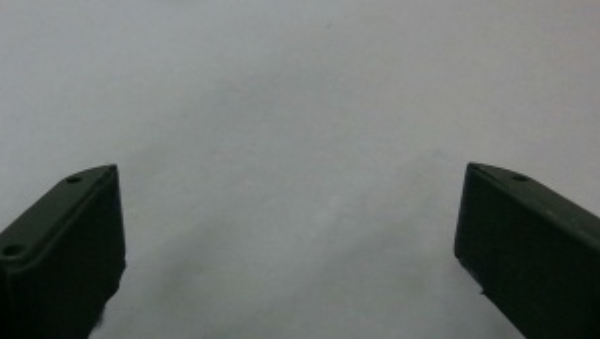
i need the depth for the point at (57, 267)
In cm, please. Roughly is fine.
6 centimeters
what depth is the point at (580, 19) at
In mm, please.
155 millimeters
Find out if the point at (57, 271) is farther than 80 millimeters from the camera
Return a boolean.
False
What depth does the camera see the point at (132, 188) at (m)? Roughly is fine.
0.12 meters
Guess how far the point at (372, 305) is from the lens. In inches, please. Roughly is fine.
4 inches
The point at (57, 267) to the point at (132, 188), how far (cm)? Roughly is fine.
6 centimeters
